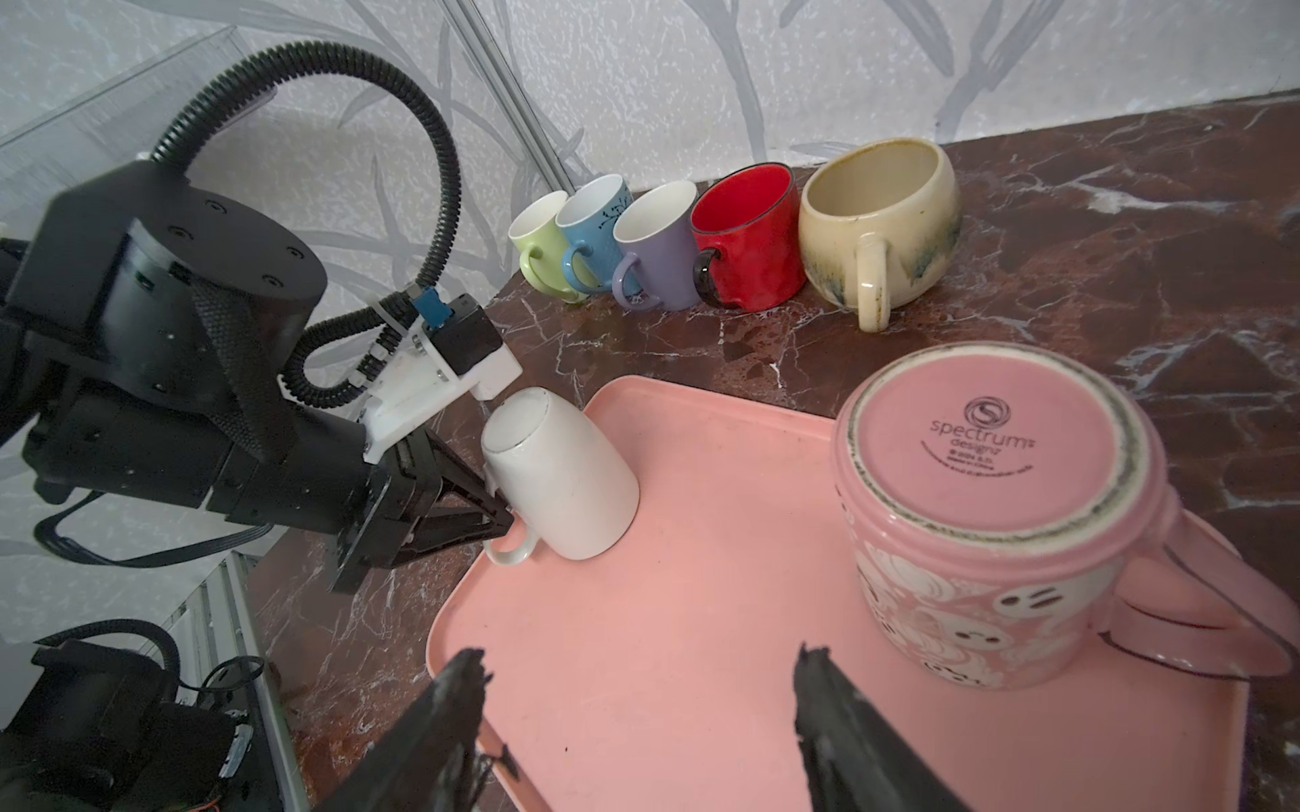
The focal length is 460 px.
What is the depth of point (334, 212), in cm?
62.4
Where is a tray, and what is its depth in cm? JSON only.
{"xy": [667, 633], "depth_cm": 27.5}
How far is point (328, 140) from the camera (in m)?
0.604
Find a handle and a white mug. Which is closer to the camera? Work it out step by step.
Handle: pixel (512, 555), depth ≈ 35.2 cm
White mug: pixel (562, 486), depth ≈ 29.7 cm
Depths: 29.7 < 35.2
Closer: white mug
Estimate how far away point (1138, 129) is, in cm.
34.0
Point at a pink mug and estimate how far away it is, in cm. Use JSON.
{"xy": [986, 528], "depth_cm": 12.9}
